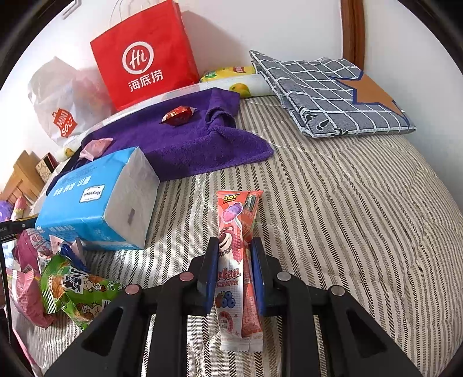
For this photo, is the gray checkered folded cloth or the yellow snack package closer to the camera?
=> gray checkered folded cloth
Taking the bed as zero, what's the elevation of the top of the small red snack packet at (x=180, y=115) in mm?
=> 32
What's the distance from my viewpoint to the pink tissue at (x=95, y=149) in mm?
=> 264
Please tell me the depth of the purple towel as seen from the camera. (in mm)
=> 166
